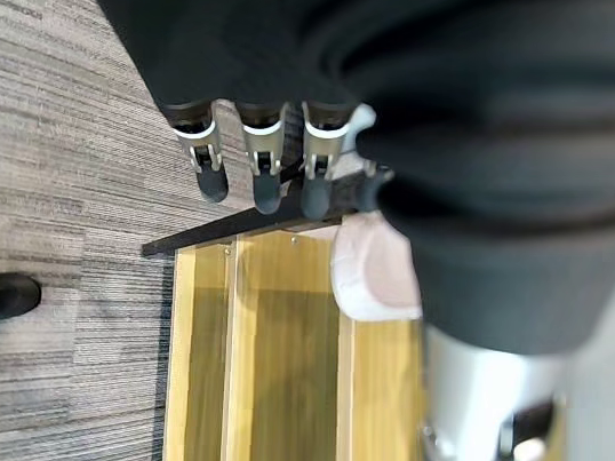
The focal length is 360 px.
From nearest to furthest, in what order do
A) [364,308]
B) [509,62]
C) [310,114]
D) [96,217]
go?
[509,62]
[310,114]
[364,308]
[96,217]

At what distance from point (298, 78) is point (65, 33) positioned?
0.710m

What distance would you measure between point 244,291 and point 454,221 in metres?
0.388

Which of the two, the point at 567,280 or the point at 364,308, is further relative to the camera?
the point at 364,308

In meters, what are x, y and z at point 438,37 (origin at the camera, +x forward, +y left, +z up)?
(0.046, -0.016, 0.023)

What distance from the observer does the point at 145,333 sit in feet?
1.995

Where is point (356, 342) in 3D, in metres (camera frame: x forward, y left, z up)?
(0.266, -0.037, -0.087)

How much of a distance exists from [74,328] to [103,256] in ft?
0.390

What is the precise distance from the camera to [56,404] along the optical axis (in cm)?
52.1

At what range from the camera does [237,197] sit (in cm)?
75.4

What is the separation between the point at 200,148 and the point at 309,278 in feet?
1.130

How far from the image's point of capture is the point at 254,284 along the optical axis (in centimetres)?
42.7

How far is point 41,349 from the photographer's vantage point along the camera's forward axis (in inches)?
20.58

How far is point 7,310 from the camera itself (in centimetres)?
48.9

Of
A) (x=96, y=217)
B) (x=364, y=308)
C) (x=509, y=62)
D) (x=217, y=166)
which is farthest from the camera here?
(x=96, y=217)

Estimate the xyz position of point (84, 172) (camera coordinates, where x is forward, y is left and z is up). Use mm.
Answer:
(591, 356, 91)

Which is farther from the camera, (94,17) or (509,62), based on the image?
(94,17)

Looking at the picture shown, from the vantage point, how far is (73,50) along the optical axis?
60.6cm

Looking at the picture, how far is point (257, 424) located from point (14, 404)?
36.7cm

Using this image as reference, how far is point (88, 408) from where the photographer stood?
543 mm

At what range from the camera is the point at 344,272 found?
0.242 meters

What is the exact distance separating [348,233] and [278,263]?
0.219 metres

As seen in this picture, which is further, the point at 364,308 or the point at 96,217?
the point at 96,217
